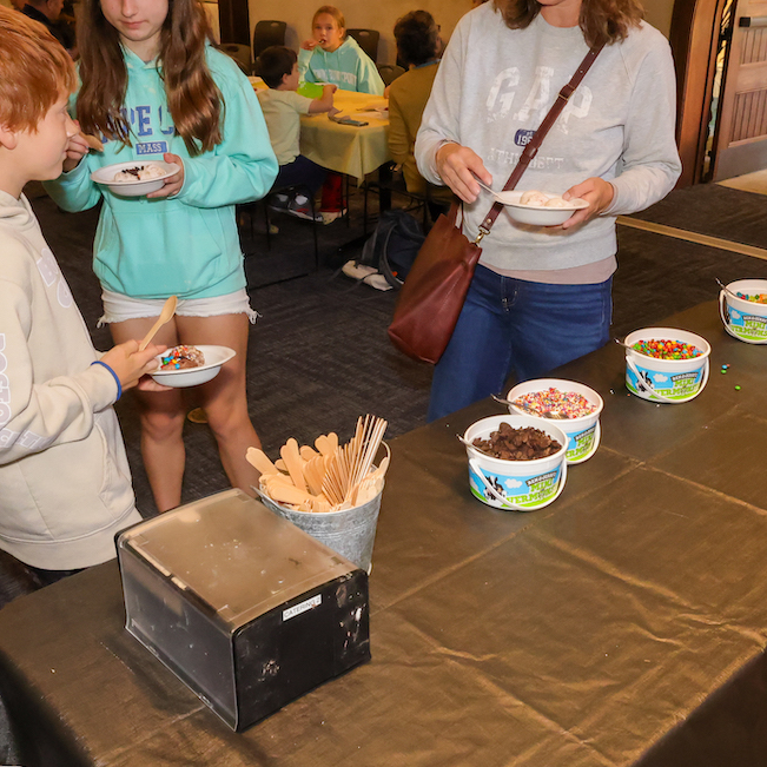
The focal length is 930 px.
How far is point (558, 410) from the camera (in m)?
1.55
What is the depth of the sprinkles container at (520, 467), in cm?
142.4
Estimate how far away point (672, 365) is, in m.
1.76
